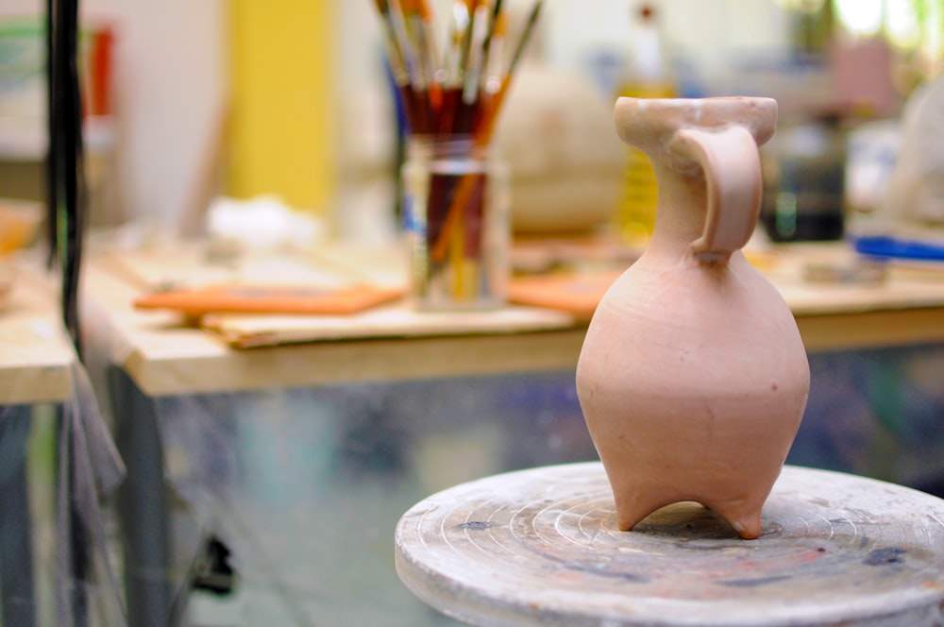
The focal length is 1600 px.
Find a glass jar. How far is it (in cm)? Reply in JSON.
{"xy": [456, 224], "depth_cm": 125.7}
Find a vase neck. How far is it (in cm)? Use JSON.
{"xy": [678, 210], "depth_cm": 83.4}
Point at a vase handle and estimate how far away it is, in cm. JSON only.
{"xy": [724, 187], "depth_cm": 76.6}
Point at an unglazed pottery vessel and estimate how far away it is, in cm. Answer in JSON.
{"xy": [694, 329], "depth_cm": 80.2}
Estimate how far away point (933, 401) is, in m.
1.369
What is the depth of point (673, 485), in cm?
82.3
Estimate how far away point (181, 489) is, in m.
1.082
